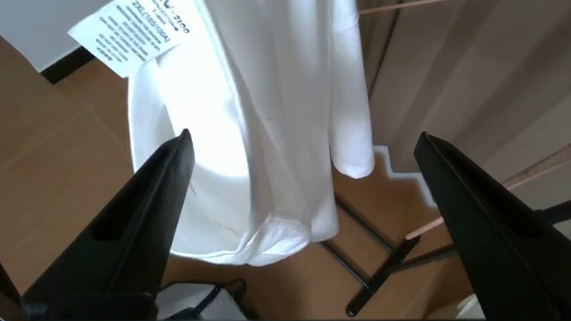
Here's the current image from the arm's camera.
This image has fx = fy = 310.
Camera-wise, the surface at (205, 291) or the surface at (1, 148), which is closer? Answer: the surface at (205, 291)
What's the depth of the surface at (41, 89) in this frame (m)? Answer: 1.552 m
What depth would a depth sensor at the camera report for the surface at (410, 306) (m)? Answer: 1.122 m
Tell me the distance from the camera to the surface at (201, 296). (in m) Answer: 0.926 m
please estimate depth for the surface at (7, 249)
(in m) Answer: 1.194 m
